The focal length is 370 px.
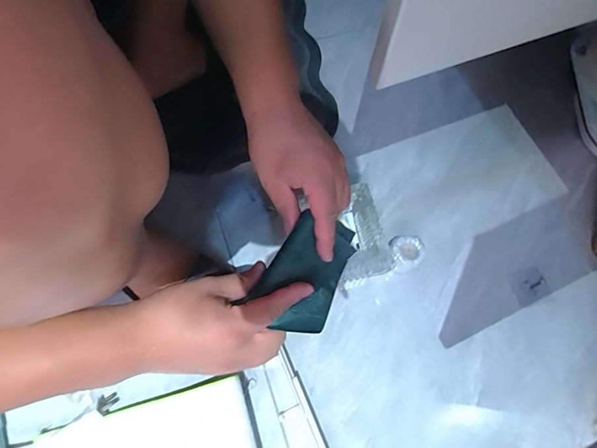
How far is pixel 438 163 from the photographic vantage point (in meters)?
0.665

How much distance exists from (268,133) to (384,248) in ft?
0.975

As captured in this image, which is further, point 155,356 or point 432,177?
point 432,177

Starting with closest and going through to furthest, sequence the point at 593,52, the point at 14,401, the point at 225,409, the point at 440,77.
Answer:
1. the point at 14,401
2. the point at 225,409
3. the point at 593,52
4. the point at 440,77

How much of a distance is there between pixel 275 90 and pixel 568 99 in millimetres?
643

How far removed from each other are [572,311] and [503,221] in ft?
0.541

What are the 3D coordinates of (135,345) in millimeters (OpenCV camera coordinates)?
(-128, 95, 289)

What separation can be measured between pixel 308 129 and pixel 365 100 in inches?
17.04

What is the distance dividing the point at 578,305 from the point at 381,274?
30.4 cm

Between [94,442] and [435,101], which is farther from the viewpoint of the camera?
[435,101]

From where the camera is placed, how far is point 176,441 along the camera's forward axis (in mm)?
471

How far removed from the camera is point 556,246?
605 mm

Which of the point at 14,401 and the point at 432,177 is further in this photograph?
the point at 432,177

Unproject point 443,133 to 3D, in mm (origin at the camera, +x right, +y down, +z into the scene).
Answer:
(275, -171, 699)

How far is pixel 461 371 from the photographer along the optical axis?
0.519 meters

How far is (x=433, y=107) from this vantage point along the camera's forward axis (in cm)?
73.7

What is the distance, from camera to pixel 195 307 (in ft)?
1.006

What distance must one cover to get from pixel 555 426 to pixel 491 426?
0.084 metres

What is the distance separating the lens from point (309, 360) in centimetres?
52.0

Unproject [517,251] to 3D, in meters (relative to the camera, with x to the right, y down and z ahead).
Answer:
(0.352, 0.044, 0.593)

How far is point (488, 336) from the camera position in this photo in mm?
539

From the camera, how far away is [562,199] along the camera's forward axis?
64.9cm

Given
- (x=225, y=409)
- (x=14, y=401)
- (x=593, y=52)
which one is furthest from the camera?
(x=593, y=52)
